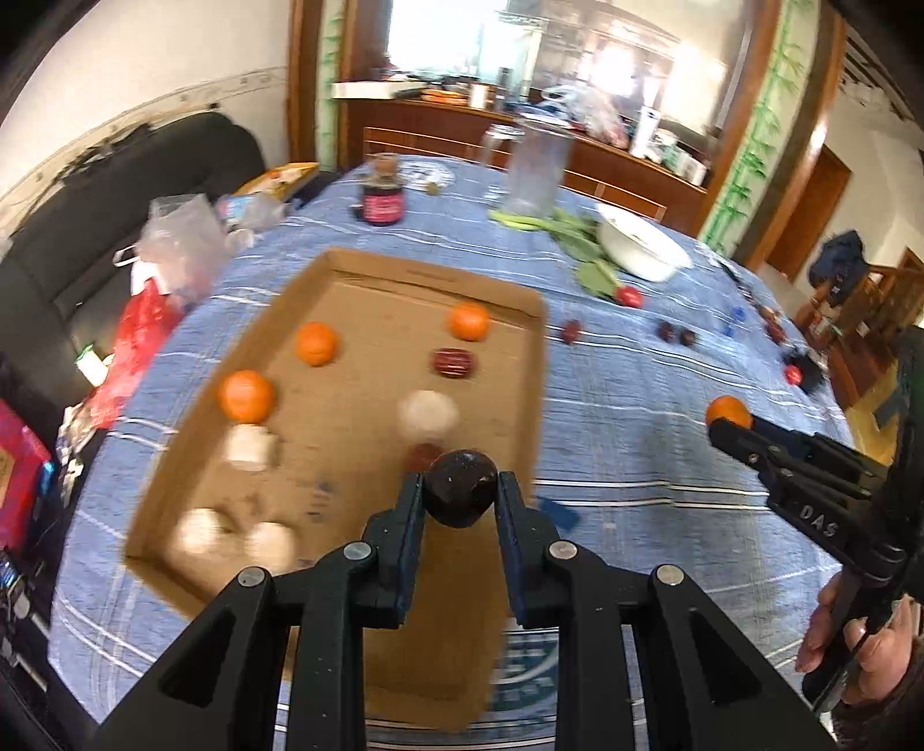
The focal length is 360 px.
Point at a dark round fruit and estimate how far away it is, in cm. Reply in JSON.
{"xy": [461, 495], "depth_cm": 11.2}
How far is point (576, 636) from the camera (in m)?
0.048
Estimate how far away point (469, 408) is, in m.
0.251
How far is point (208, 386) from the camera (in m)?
0.188
